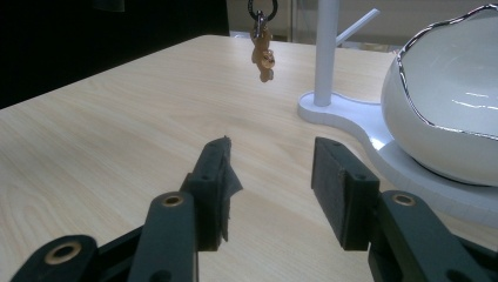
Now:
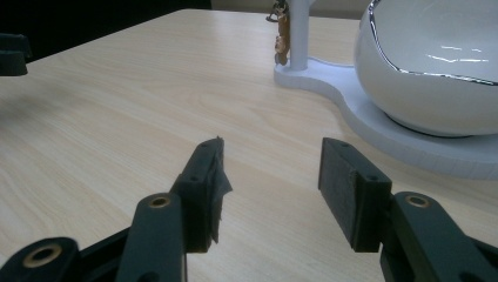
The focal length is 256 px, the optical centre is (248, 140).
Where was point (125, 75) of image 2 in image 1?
[152, 103]
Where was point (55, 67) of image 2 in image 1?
[86, 92]
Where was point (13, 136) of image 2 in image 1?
[50, 162]
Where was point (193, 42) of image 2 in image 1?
[216, 71]
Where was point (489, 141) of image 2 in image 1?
out of view
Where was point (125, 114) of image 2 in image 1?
[154, 144]
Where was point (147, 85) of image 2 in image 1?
[174, 114]
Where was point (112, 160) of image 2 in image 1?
[144, 191]
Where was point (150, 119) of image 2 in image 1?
[179, 150]
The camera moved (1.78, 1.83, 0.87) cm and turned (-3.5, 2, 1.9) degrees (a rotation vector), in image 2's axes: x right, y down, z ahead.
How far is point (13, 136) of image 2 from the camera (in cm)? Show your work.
Match in image 1: (50, 162)
Lens distortion: small
With the camera's turn undone = (50, 162) rotated by (3.5, -2, -1.9) degrees = (37, 154)
Parallax in x = 37 - 13 = 24 px
Pixels from centre = 37 - 248 = -211 px
Depth = (focal length * move right - pixels from centre * move ahead) / parallax = (256 * 1.78 - (-211) * 0.87) / 24 = (455.68 - (-183.57)) / 24 = 639.25 / 24 = 26.6 cm
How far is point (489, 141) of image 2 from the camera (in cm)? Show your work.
Match in image 1: out of view, so can't triangulate
Estimated depth: about 17.6 cm
